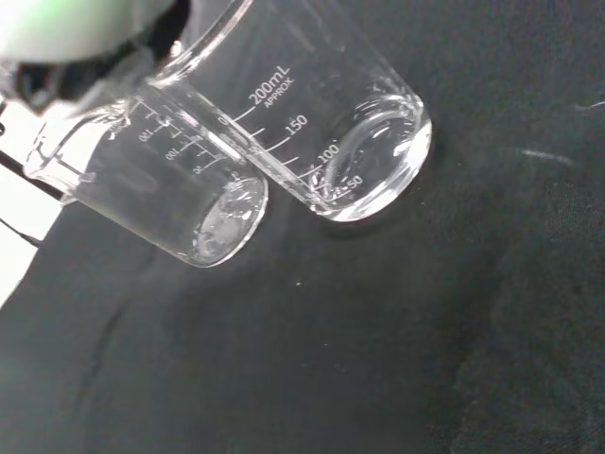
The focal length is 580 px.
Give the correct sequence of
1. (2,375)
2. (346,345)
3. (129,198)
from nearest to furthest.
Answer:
(346,345) → (129,198) → (2,375)

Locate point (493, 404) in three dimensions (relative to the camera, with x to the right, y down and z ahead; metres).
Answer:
(0.050, 0.046, 0.153)

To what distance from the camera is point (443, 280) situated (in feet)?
0.611

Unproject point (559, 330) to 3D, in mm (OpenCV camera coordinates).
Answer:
(66, 27, 152)

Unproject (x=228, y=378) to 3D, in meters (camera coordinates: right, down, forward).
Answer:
(-0.031, 0.062, 0.237)

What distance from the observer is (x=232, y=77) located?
18.2 centimetres

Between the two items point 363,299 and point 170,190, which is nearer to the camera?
point 363,299

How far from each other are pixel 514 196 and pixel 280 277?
105 mm

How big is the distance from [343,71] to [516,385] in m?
0.113

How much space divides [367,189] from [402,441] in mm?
93

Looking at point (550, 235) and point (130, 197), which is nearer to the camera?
point (550, 235)

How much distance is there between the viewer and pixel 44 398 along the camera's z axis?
0.352 m

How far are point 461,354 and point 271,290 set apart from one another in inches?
3.94

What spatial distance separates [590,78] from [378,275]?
9.4 centimetres

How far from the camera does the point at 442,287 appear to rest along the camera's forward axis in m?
0.185

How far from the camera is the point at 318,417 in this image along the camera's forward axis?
193mm

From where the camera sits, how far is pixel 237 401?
226 millimetres

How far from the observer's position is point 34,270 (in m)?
0.500

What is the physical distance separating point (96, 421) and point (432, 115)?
22.1 cm

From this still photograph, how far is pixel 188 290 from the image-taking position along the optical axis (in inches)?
11.75

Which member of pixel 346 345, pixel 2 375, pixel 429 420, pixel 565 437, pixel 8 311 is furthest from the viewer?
pixel 8 311

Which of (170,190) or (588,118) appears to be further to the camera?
(170,190)

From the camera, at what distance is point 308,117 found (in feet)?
0.648
